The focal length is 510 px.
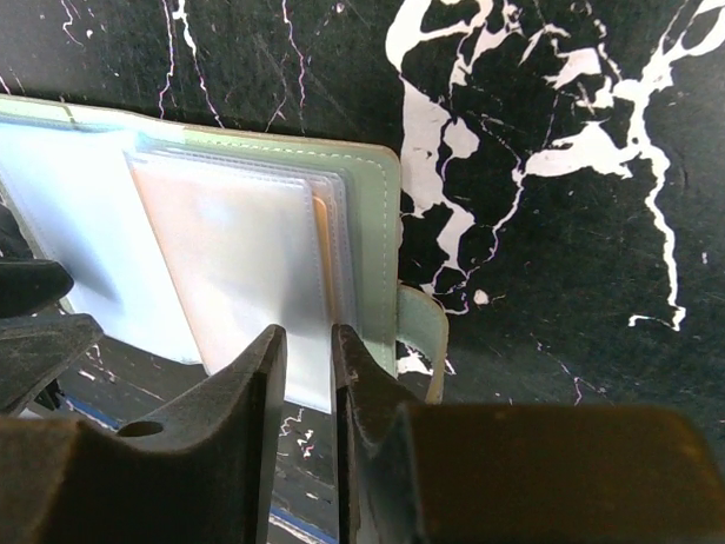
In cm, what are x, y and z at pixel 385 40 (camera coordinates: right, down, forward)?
(0.4, -4.6, 10.2)

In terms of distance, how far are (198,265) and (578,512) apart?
15.0cm

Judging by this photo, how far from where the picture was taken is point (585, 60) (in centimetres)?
9.1

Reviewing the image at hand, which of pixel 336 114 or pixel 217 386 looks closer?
pixel 217 386

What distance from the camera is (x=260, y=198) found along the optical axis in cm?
13.5

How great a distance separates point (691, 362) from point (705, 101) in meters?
0.062

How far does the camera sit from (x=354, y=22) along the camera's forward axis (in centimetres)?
10.2

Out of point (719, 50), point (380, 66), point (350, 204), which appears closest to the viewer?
point (719, 50)

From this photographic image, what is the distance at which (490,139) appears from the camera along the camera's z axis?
10.7 centimetres

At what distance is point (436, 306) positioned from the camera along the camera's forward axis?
13.9cm

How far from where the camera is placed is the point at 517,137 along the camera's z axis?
10.4 centimetres

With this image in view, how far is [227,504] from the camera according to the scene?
0.076 metres

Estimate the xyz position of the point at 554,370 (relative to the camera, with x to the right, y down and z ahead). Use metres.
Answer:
(0.051, 0.026, 0.139)

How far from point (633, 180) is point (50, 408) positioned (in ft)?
1.236

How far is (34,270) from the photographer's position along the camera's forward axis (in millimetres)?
186

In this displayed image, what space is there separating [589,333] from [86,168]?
15.5 centimetres

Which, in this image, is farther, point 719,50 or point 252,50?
point 252,50

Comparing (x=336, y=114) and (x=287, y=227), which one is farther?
(x=287, y=227)

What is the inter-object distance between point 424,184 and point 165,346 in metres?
0.147

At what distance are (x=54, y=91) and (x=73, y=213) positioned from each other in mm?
46

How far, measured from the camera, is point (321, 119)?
11.9cm

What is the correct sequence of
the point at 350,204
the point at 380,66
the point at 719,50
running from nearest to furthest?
the point at 719,50, the point at 380,66, the point at 350,204

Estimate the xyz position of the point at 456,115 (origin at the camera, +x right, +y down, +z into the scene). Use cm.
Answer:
(1.9, -3.2, 10.6)
